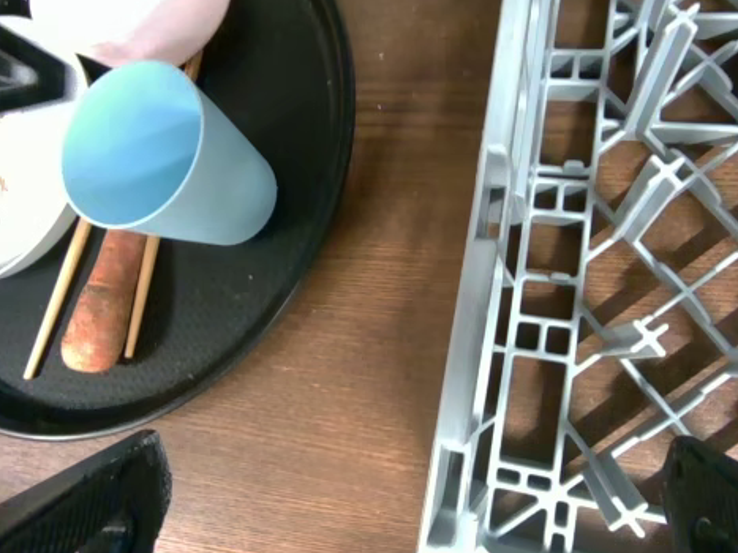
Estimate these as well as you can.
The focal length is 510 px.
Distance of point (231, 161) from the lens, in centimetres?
24.3
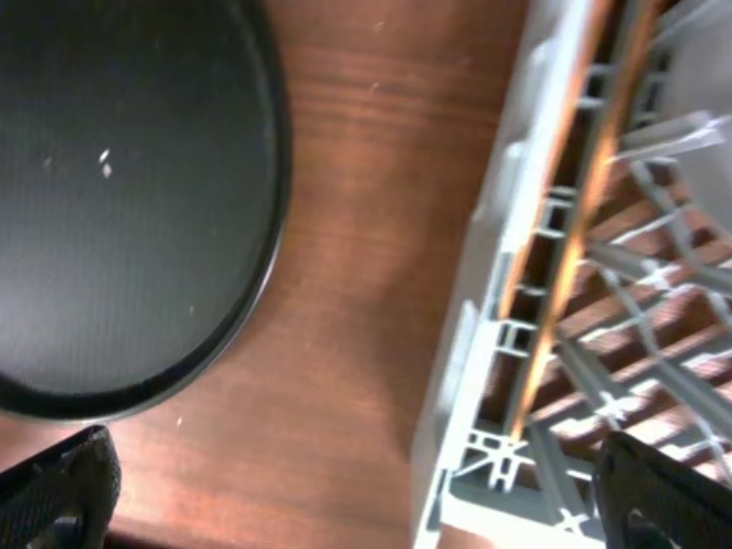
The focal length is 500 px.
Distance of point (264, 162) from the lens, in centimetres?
29.6
